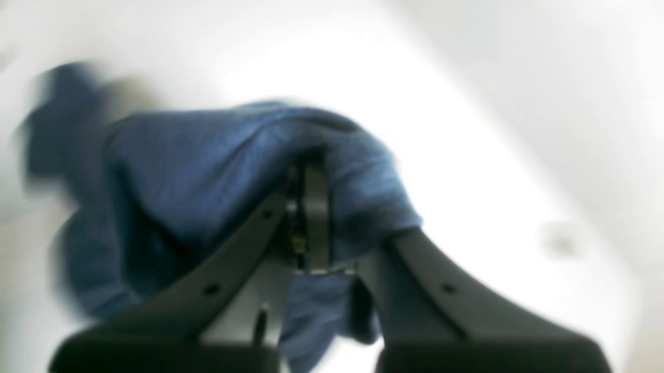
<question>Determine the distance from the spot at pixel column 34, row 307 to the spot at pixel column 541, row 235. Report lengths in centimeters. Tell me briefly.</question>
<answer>67cm or so.</answer>
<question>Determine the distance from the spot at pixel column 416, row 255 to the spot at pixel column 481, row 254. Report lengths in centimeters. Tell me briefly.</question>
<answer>42cm or so.</answer>
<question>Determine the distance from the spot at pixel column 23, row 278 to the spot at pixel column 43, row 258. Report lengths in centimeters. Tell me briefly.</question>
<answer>2cm or so.</answer>
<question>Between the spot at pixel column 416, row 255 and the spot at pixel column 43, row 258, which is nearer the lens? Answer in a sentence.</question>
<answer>The spot at pixel column 416, row 255 is closer to the camera.</answer>
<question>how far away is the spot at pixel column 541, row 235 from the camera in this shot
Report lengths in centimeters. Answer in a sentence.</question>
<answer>I'd say 49cm.</answer>
